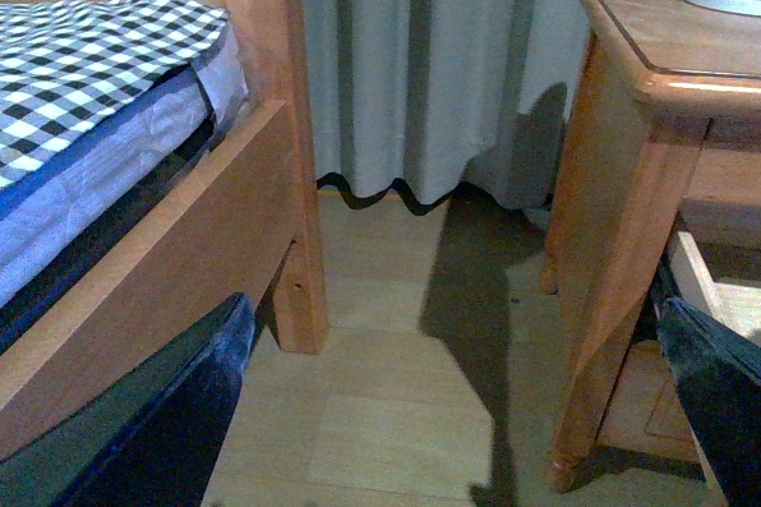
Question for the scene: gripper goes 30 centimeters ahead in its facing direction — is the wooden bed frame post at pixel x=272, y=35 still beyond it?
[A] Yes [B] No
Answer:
[A]
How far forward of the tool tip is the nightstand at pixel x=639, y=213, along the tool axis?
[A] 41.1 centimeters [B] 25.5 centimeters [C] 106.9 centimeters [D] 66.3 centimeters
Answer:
[B]
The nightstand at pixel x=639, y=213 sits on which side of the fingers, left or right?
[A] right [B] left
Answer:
[A]
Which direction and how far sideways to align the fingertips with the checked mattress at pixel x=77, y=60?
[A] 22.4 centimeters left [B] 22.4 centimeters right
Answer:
[A]
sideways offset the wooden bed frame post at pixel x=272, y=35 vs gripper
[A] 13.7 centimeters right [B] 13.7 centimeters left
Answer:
[B]
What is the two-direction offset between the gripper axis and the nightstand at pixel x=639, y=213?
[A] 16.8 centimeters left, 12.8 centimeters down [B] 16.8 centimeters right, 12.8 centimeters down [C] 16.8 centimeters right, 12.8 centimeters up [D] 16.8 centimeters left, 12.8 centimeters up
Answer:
[B]
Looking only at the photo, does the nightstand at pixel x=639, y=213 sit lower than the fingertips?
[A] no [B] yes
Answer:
[A]
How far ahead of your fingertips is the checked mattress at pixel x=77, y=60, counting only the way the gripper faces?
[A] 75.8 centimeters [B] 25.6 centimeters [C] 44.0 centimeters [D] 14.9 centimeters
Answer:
[B]
